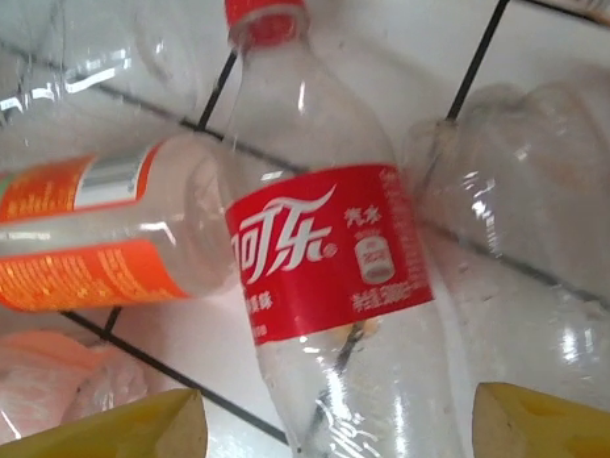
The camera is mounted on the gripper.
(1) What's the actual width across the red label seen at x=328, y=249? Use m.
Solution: About 0.057 metres across.
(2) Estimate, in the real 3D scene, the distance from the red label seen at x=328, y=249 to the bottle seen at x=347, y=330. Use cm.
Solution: roughly 2.4 centimetres
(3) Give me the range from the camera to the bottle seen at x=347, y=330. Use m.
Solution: Roughly 0.150 metres from the viewpoint.
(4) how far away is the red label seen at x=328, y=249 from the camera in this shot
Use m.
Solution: Its depth is about 0.150 metres.
